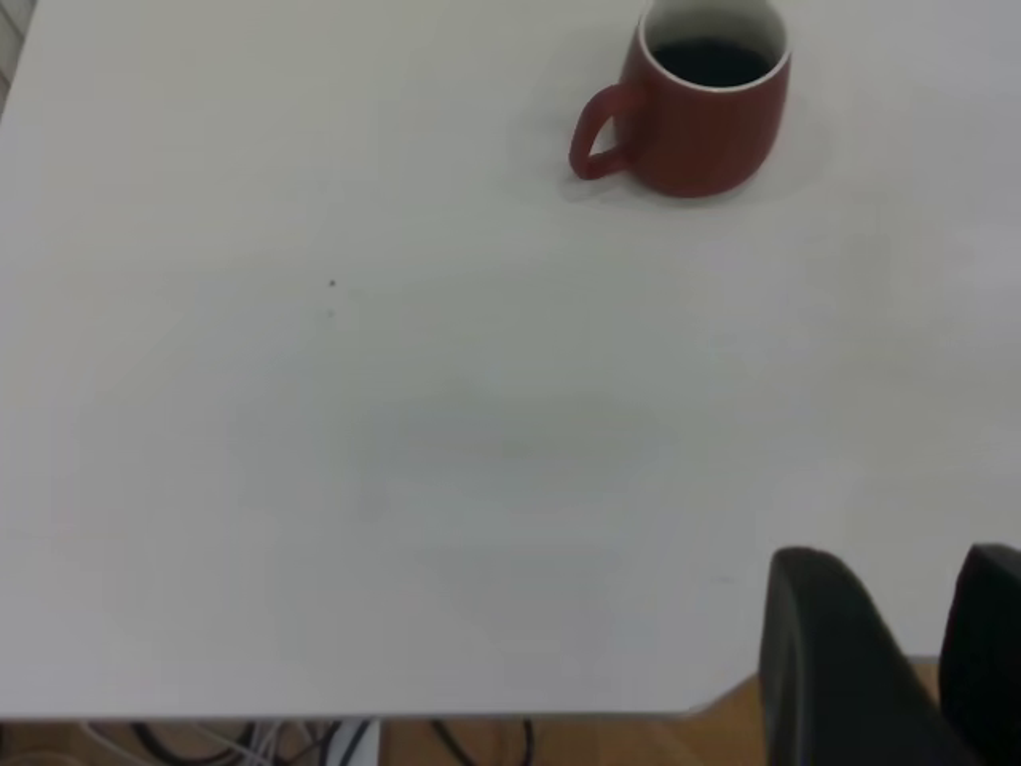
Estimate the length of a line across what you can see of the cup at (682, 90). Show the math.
True span ~ 8.9 cm
Edges: (620, 78), (782, 111)
Apparent span = sqrt((782 - 620)**2 + (111 - 78)**2) = 165 px
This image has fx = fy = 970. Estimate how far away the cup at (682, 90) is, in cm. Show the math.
Depth = focal length * true span / apparent span = 970 * 8.9 / 165 = 52.3 cm
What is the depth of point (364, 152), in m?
0.59
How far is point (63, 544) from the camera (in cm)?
48.6
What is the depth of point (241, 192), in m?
0.58
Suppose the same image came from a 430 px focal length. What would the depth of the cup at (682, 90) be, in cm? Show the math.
Depth = focal length * true span / apparent span = 430 * 8.9 / 165 = 23.2 cm
